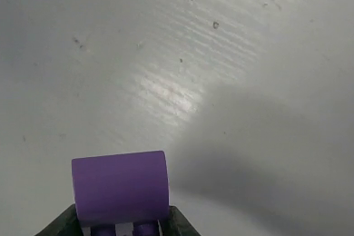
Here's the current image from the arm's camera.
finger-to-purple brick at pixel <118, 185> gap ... 2.7 cm
